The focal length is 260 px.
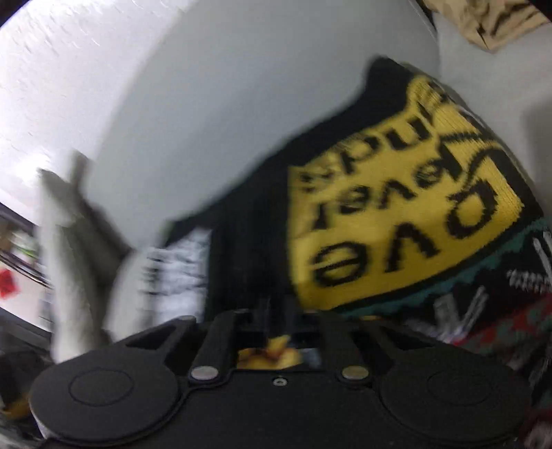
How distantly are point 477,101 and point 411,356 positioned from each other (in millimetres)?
155

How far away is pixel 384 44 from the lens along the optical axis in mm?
166

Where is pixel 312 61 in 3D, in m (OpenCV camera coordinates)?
(0.030, -0.172, 0.203)

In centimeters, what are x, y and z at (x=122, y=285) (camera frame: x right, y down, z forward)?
(-39.3, 11.1, 55.0)

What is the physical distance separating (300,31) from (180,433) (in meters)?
0.28

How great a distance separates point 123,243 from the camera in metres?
0.61

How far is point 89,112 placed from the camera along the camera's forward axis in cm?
44.1

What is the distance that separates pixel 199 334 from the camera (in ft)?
0.27

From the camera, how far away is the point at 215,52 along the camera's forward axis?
0.22 meters

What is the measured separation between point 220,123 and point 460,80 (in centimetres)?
25.8

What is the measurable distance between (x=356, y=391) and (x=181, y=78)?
0.34 m

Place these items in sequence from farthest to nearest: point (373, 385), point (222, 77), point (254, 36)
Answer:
point (222, 77) > point (254, 36) > point (373, 385)

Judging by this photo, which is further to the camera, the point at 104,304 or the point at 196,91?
the point at 104,304

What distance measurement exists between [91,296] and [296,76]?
30.87 inches

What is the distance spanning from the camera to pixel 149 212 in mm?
461

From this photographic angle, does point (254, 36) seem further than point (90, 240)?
No

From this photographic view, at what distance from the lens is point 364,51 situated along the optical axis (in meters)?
0.18

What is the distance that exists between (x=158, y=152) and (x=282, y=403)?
395mm

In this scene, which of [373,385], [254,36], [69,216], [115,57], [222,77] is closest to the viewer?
[373,385]

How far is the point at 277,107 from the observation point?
0.25 metres

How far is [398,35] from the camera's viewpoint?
15.5 cm

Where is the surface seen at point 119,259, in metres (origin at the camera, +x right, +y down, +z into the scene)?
(-0.506, 0.058, 0.697)
